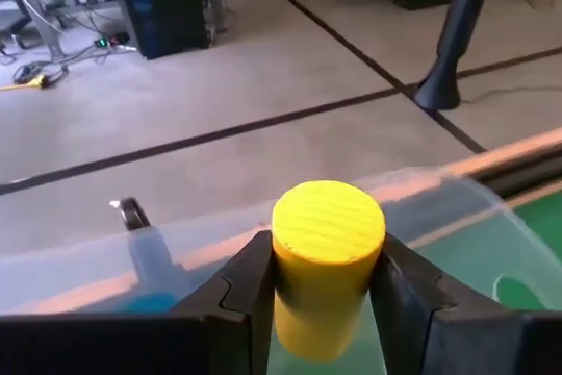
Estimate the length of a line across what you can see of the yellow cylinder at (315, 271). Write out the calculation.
Physical span ~ 2.5 cm
Edge pixels: (280, 271), (372, 271)
Span in the image = 372 - 280 = 92 px
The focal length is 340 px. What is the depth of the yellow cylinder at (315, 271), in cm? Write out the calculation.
Distance from the camera = focal length * physical span / span in the image = 340 * 2.5 / 92 = 9.2 cm
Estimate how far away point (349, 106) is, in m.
1.87
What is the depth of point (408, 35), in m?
2.51
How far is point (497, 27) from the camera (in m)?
2.52
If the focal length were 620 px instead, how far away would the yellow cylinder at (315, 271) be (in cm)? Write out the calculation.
Distance from the camera = focal length * physical span / span in the image = 620 * 2.5 / 92 = 16.8 cm
